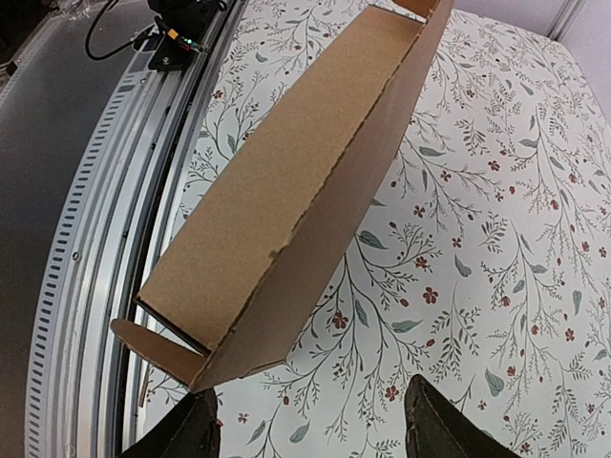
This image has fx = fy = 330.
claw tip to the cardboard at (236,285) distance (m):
0.06
